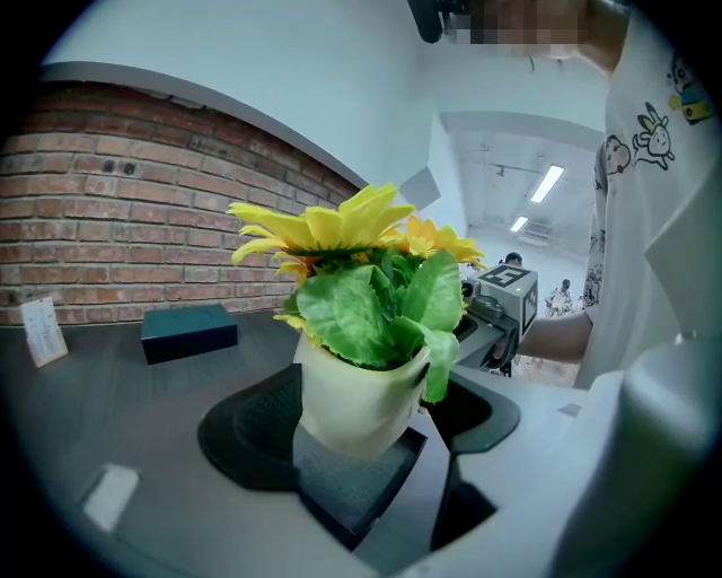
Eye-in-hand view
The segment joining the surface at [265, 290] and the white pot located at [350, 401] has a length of 27.3 inches.
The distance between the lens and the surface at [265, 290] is 25.0 inches.
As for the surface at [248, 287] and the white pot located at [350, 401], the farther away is the surface at [248, 287].
